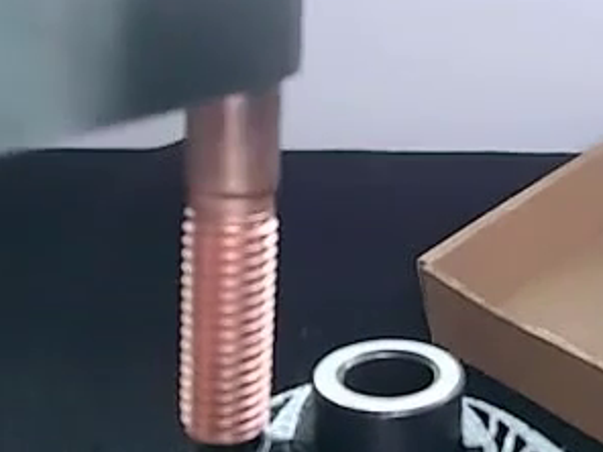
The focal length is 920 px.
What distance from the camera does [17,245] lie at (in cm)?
55.3

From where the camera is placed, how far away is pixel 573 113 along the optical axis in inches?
19.15

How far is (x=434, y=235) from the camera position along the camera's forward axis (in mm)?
476

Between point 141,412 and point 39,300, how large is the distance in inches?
4.78

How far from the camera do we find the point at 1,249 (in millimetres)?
551

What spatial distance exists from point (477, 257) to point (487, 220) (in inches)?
0.67

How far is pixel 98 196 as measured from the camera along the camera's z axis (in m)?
0.588

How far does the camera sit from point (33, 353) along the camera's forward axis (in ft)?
1.501

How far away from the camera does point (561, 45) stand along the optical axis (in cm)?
46.9

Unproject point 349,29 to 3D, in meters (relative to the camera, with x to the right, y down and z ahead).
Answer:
(0.026, -0.107, 0.510)

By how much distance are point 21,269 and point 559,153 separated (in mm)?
303

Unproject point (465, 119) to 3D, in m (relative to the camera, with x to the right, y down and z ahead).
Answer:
(0.091, -0.060, 0.513)

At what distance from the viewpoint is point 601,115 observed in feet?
1.578

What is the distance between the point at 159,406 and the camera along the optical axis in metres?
0.404

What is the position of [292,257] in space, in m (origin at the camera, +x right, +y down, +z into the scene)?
(-0.005, 0.016, 0.484)

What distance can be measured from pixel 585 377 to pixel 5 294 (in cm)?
32.7
